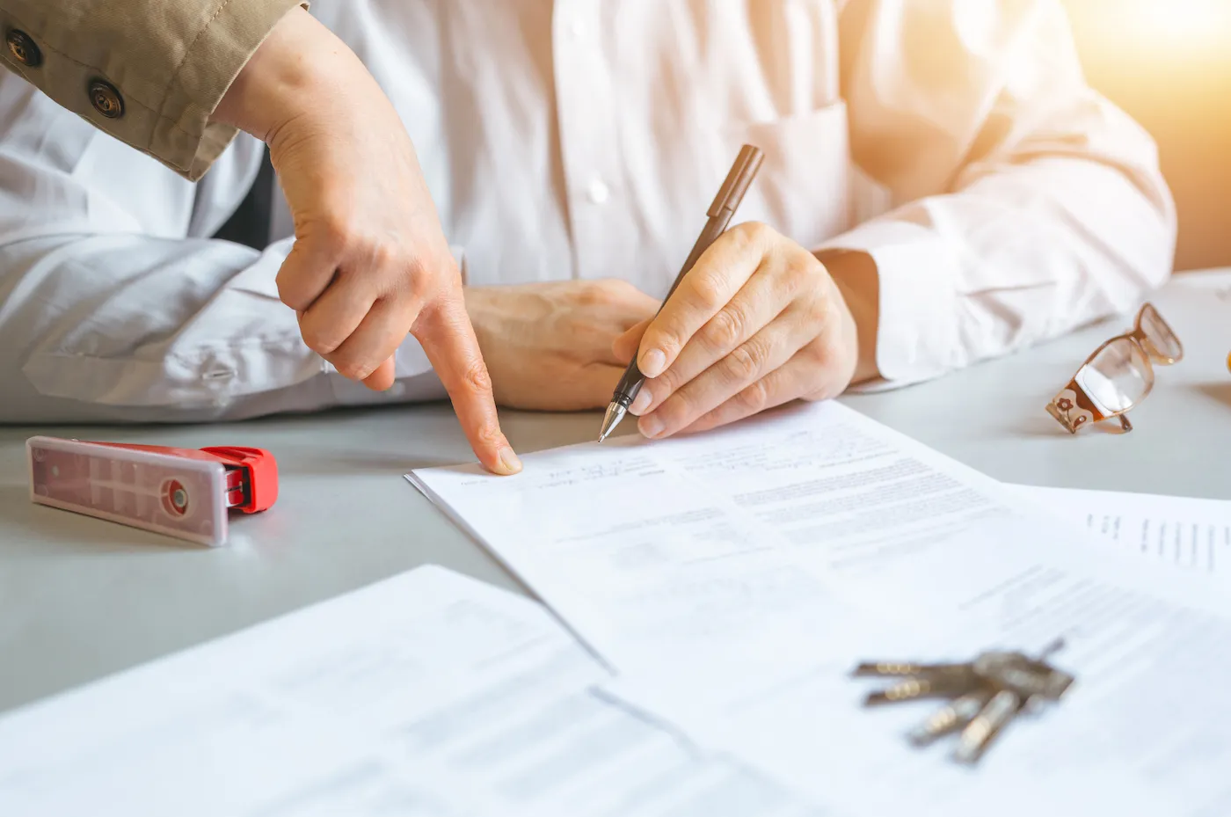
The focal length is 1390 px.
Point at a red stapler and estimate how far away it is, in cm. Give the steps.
Pixel: (154, 484)
Edge pixels: (31, 474), (277, 493)
Apparent span = sqrt((277 - 31)^2 + (493 - 474)^2) = 247 px
Real span: about 8.8 cm
Distance from the camera = focal length * real span / apparent span = 1390 * 8.8 / 247 = 49.5 cm
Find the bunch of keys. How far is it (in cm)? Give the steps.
Pixel: (972, 696)
Edge pixels: (865, 703), (1070, 685)
Apparent span = sqrt((1070 - 865)^2 + (703 - 685)^2) = 206 px
Real span: about 6.0 cm
Distance from the camera = focal length * real span / apparent span = 1390 * 6.0 / 206 = 40.5 cm
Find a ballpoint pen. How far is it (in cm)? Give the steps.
Pixel: (702, 244)
Edge pixels: (599, 441), (756, 148)
Apparent span = sqrt((756 - 599)^2 + (441 - 148)^2) = 332 px
Real span: about 14.5 cm
Distance from the camera = focal length * real span / apparent span = 1390 * 14.5 / 332 = 60.7 cm
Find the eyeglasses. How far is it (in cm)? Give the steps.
Pixel: (1118, 375)
Edge pixels: (1061, 425), (1169, 326)
Apparent span = sqrt((1169 - 1061)^2 + (425 - 326)^2) = 147 px
Real span: about 6.8 cm
Distance from the camera = focal length * real span / apparent span = 1390 * 6.8 / 147 = 64.3 cm
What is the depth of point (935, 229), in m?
0.72
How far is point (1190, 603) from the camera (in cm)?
45.9
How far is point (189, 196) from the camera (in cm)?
72.0
